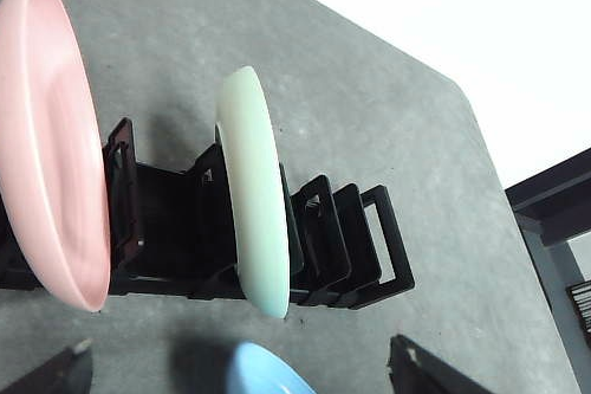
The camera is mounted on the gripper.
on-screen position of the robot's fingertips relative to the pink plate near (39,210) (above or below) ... Below
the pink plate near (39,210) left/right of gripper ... Left
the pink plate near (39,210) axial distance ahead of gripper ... 13.0 cm
